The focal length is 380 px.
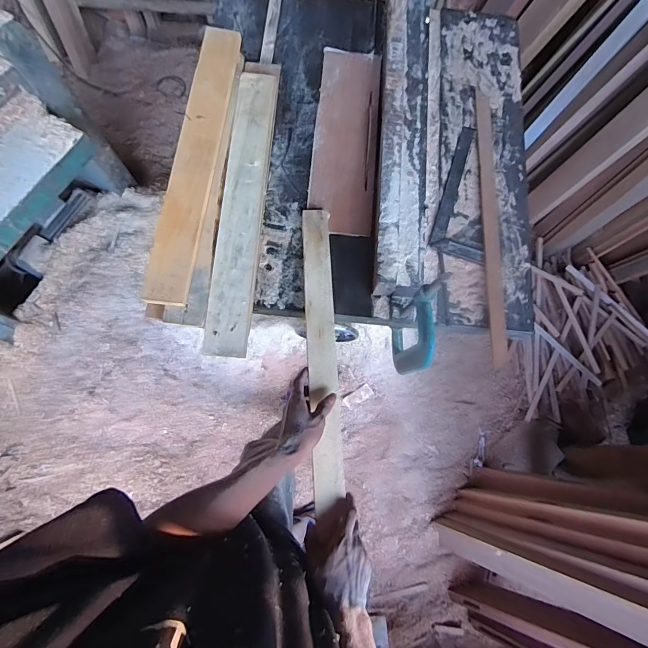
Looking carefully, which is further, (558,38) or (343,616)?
(558,38)

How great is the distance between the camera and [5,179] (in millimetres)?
934

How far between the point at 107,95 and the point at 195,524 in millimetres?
1841

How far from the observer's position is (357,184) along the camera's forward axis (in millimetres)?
796

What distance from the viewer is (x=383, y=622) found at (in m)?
1.25

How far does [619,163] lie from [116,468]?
1.94 meters

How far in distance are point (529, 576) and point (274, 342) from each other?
0.99 metres

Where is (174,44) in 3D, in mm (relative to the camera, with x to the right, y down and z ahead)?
(-675, -1260, 1729)

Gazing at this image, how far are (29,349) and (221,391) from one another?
0.65 metres

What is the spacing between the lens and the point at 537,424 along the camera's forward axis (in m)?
1.42

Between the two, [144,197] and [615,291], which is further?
[615,291]

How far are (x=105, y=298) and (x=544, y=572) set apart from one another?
150.9 centimetres

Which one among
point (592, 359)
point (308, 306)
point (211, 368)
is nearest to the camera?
point (308, 306)

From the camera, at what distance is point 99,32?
6.028ft

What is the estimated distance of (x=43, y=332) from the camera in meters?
1.28

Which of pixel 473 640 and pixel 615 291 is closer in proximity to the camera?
pixel 473 640

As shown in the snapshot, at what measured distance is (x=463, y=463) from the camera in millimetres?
1375

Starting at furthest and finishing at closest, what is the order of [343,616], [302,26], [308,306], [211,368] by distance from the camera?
[211,368] → [302,26] → [308,306] → [343,616]

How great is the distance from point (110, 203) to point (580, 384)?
1824mm

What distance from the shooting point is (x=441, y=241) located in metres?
0.77

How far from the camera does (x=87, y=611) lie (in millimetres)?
230

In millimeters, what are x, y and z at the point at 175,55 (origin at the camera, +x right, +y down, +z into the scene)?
(-663, -1196, 1709)

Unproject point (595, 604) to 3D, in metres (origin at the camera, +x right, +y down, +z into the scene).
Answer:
(0.619, 0.641, 0.875)
